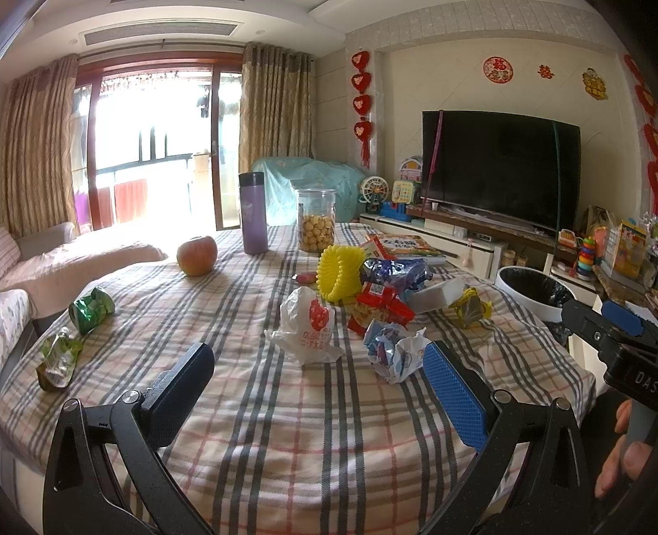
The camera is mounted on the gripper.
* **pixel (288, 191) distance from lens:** 2.07 m
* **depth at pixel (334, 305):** 0.37 m
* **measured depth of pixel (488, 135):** 1.20 m
